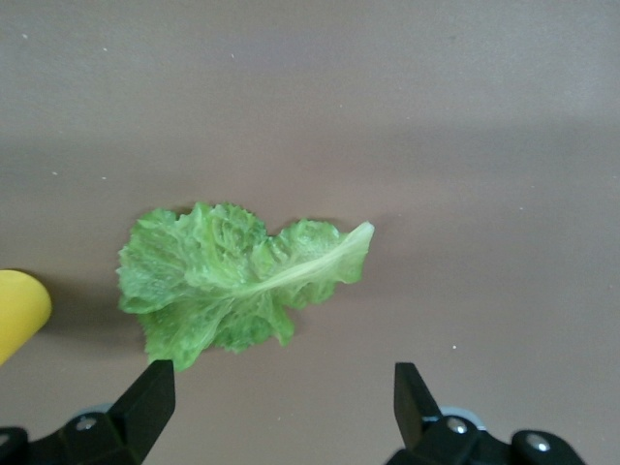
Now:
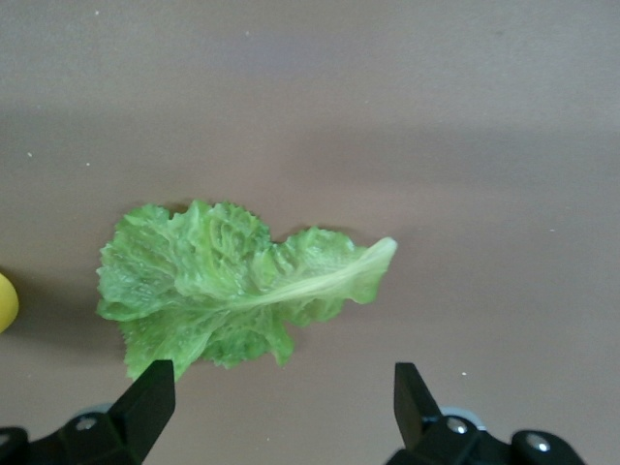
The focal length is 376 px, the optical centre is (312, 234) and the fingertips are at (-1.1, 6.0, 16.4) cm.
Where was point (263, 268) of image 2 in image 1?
[260, 258]
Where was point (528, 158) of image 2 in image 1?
[491, 145]
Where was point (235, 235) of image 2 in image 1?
[235, 232]
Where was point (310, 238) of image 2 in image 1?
[300, 229]
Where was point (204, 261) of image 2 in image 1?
[209, 255]
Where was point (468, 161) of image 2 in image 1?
[437, 151]
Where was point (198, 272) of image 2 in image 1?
[204, 265]
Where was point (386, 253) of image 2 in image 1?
[365, 235]
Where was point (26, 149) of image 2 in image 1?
[51, 169]
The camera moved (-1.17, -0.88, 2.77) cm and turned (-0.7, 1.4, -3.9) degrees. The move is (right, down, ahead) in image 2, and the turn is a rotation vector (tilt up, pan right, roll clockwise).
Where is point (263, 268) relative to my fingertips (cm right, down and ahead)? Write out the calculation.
Match in image 1: (260, 258)
Lens distortion: small
Without the rotation = (260, 258) rotated by (0.7, -1.4, 3.9) degrees = (249, 250)
Shift in y = 250 - 268 = -18 px
Pixels from centre = 250 - 234 = 16 px
Depth = (focal length · move down - pixels from centre · move ahead) / shift = (376 · (-0.88) - 16 · 2.77) / (-18) = (-330.88 - 44.32) / (-18) = -375.2 / (-18) = 20.8 cm
Right of the camera = (x - centre x) · depth / focal length = (263 - 312) · 20.8 / 376 = -2.7 cm
Down from the camera = (y - centre y) · depth / focal length = (268 - 234) · 20.8 / 376 = 1.9 cm
Offset = (right, down, depth) - fingertips = (-2.7, 1.9, 20.8) - (-1.1, 6.0, 16.4) = (-1.6, -4.1, 4.4) cm
If I closed now, would that point be between the fingertips? no
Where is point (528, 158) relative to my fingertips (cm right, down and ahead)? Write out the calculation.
Match in image 1: (491, 145)
Lens distortion: small
Without the rotation = (491, 145) rotated by (0.7, -1.4, 3.9) degrees = (486, 153)
Shift in x = 486 - 528 = -42 px
Pixels from centre = 486 - 312 = 174 px
Depth = (focal length · move right - pixels from centre · move ahead) / shift = (376 · (-1.17) - 174 · 2.77) / (-42) = (-439.92 - 481.98) / (-42) = -921.9 / (-42) = 21.9 cm
Right of the camera ≈ 12.7 cm
Down from the camera ≈ -4.5 cm
Offset = (right, down, depth) - fingertips = (12.7, -4.5, 21.9) - (-1.1, 6.0, 16.4) = (13.8, -10.5, 5.5) cm
If I closed now, would that point be between the fingertips? no
